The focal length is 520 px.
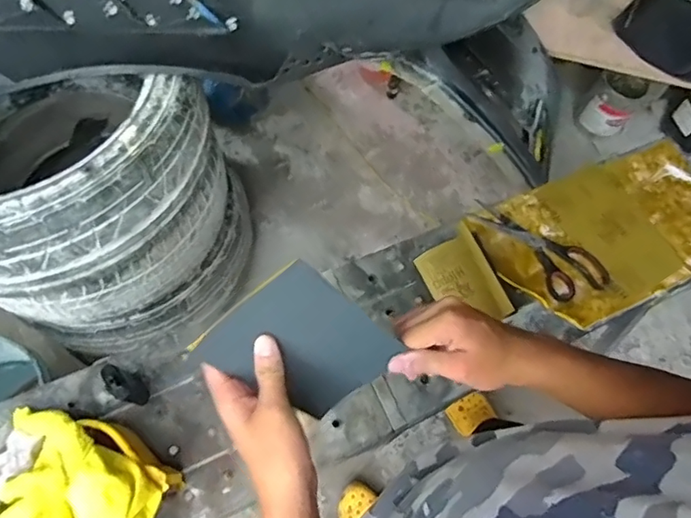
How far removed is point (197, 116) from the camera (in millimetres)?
949

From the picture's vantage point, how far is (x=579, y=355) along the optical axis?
16.60 inches

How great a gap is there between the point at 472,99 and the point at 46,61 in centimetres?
78.1

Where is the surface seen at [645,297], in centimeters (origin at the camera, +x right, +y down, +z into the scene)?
(46.6, 5.9, 79.7)

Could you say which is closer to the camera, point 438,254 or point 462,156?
point 438,254

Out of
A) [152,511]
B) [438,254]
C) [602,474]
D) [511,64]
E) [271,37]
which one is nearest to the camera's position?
[602,474]

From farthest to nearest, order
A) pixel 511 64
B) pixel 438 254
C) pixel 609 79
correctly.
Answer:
pixel 609 79, pixel 511 64, pixel 438 254

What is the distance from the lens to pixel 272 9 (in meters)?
0.881

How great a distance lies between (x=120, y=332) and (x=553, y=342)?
1.043m

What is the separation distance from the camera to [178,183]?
94.4 centimetres

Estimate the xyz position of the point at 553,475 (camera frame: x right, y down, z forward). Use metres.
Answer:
(0.135, 0.140, 0.335)

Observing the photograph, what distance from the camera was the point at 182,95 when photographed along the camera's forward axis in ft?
2.936

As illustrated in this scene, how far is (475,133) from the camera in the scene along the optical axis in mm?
1109

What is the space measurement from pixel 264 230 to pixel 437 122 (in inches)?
28.66

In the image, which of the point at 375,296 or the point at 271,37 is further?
the point at 271,37

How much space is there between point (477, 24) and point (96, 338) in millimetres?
1034

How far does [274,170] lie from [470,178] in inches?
24.48

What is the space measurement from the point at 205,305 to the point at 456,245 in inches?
29.99

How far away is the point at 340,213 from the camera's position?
165.0cm

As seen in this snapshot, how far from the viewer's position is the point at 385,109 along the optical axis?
1771mm

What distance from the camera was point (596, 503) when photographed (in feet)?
0.927

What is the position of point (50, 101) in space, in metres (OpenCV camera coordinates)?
(-0.698, -0.374, 1.274)
